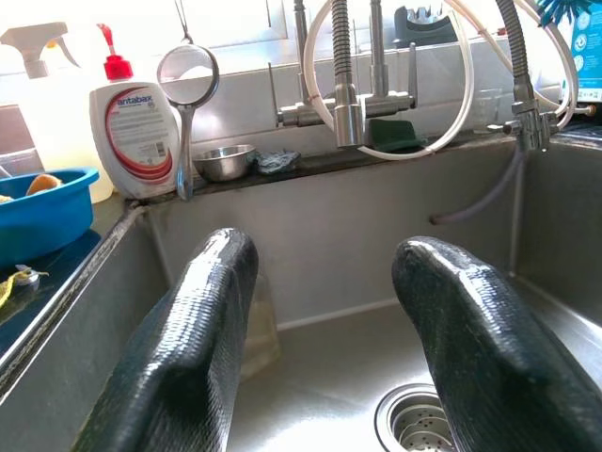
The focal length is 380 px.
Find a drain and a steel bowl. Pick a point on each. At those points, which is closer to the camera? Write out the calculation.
Drain: at (410, 421), depth ≈ 42.2 cm
Steel bowl: at (222, 164), depth ≈ 48.2 cm
Compare the depths: 42.2 < 48.2
Closer to the camera: drain
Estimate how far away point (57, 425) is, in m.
0.21
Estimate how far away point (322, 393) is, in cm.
46.9
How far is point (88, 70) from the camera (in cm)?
44.7
